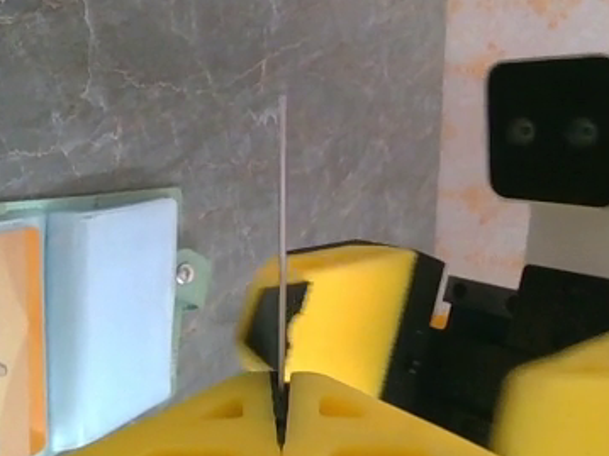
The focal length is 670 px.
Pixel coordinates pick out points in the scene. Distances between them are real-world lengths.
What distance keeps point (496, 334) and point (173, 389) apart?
0.181 m

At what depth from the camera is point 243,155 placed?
372 millimetres

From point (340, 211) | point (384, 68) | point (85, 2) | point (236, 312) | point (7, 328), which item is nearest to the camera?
point (7, 328)

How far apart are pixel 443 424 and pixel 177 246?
0.567ft

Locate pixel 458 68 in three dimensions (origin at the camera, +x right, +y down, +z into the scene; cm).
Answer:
(17.2, -17.9, 74.1)

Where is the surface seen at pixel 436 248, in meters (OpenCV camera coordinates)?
(0.151, 0.022, 0.780)

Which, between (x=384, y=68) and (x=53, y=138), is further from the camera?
(x=384, y=68)

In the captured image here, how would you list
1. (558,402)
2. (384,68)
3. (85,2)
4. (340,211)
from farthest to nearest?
(384,68) > (340,211) > (85,2) > (558,402)

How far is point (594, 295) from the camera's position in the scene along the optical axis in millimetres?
180

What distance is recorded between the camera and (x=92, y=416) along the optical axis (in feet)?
0.900

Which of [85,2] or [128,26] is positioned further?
[128,26]

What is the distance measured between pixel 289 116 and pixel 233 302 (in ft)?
0.393

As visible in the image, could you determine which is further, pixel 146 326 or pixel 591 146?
pixel 146 326

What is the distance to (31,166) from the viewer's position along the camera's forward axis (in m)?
0.244

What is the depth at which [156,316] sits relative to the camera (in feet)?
0.970

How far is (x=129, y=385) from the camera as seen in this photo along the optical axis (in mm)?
289

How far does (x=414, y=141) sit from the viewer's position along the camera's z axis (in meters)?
0.630

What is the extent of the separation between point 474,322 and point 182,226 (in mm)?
166

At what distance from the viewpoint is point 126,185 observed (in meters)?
0.291

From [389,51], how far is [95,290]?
0.371 m

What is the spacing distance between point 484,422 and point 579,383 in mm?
95

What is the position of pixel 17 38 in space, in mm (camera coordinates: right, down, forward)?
(-104, -68, 230)

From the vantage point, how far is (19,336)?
240 millimetres
